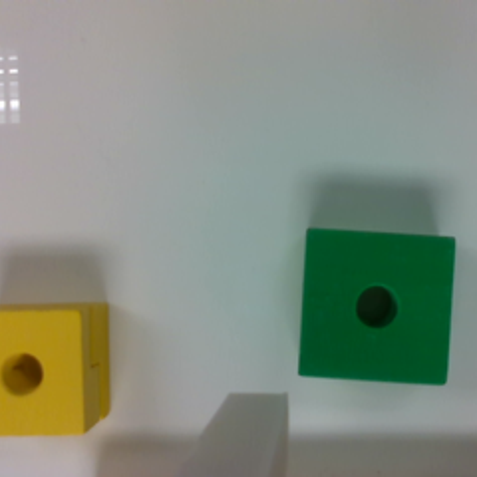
What width must the gripper clear to close on the green block at x=376, y=289?
Options: 98 millimeters | 163 millimeters | 59 millimeters
Answer: 59 millimeters
